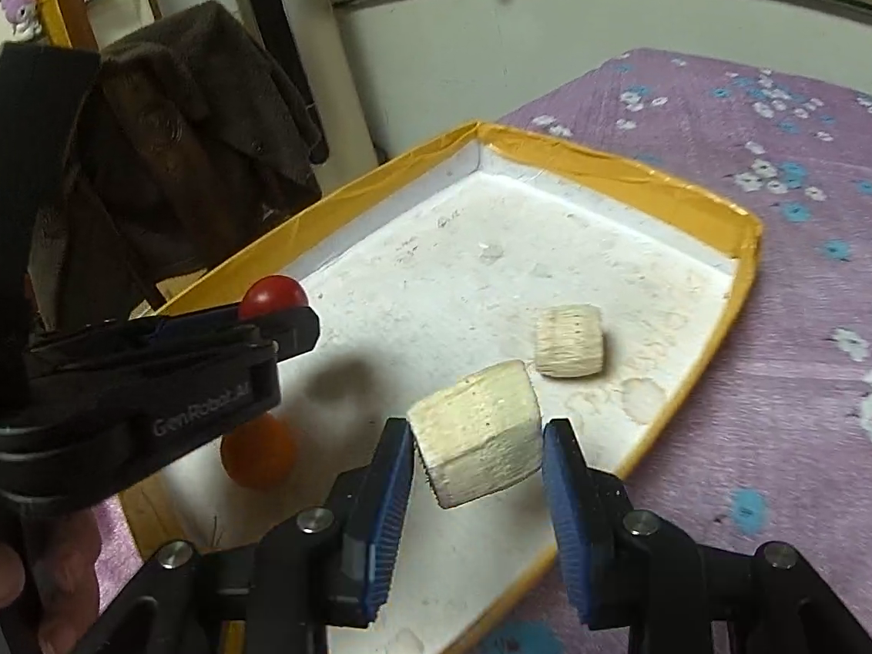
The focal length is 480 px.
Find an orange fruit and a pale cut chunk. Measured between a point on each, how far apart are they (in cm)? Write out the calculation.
Orange fruit: at (259, 451), depth ≈ 17.1 cm
Pale cut chunk: at (477, 430), depth ≈ 10.8 cm
Difference across the image ≈ 9.1 cm
Depth difference = 17.1 - 10.8 = 6.3 cm
Total distance = √(difference across the image² + depth difference²) = √(9.1² + 6.3²) = 11.1 cm
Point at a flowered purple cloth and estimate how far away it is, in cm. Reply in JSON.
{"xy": [854, 323], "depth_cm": 19.7}
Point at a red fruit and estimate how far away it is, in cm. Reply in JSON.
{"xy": [272, 295], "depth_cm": 18.3}
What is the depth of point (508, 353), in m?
0.223
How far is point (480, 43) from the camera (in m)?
1.403
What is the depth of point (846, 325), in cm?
19.8
